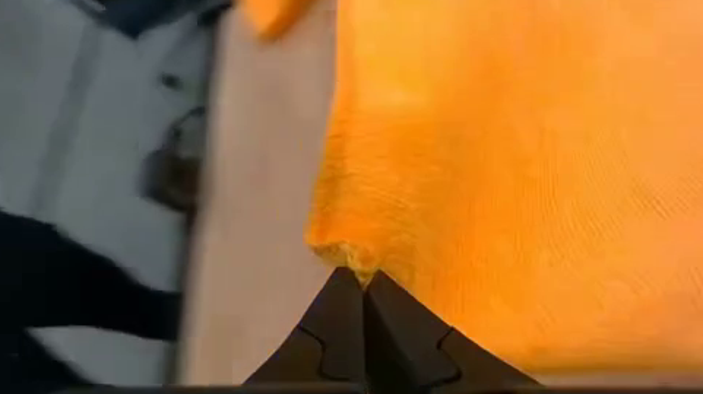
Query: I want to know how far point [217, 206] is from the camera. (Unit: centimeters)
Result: 42.6cm or so.
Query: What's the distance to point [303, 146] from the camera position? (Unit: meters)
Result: Close to 0.411m.
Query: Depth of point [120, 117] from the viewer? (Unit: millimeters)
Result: It's roughly 2081mm from the lens.
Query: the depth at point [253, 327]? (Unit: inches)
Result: Maybe 13.9in.
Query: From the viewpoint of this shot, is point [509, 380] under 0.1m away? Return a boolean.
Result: True
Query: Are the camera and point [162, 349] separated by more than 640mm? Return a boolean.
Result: False
